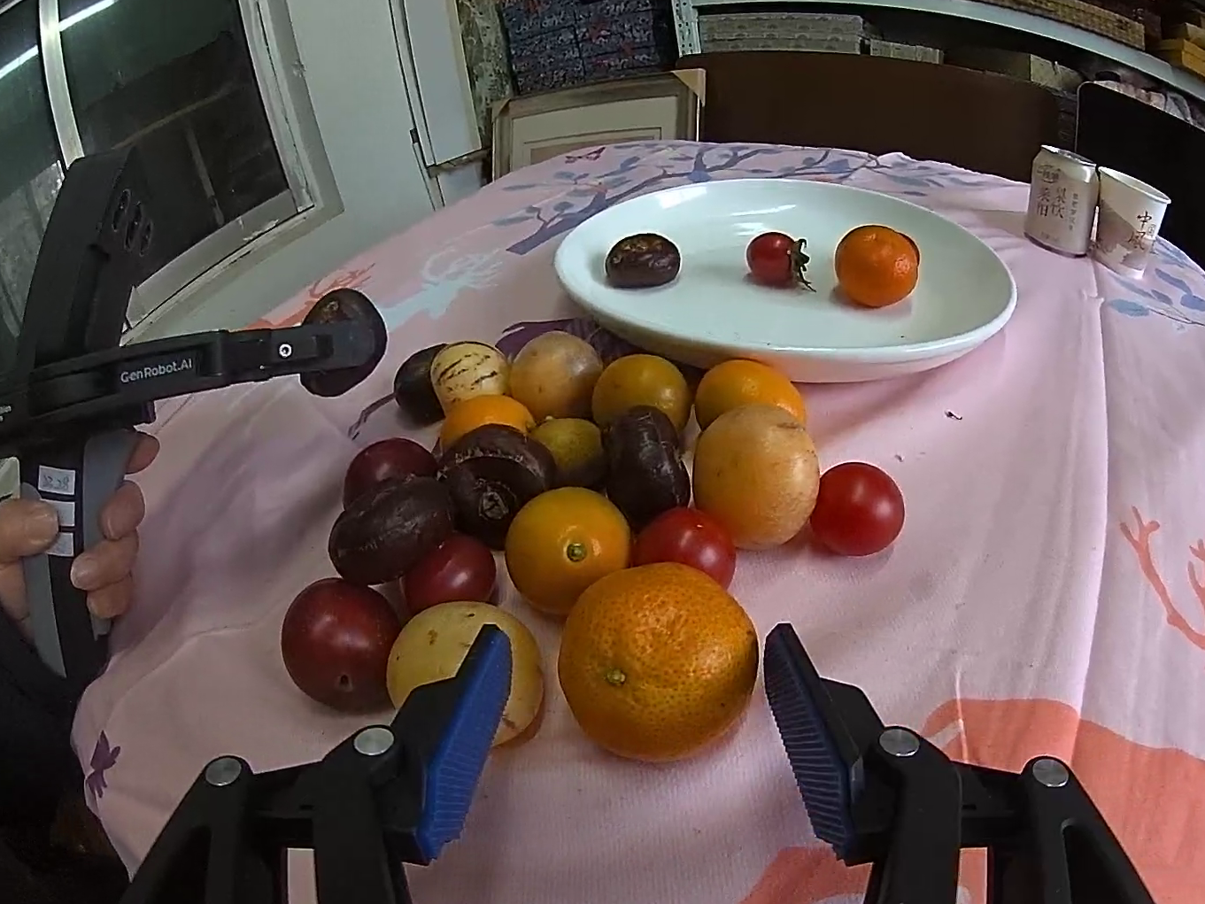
The real-world width of the large mandarin located at (658, 661) is close to 1.7 in.
In this photo, of the white plate located at (946, 320) and the large mandarin located at (658, 661), the more distant one is the white plate.
From the white plate located at (946, 320) to the desk located at (1034, 515) it is 5.1 in.
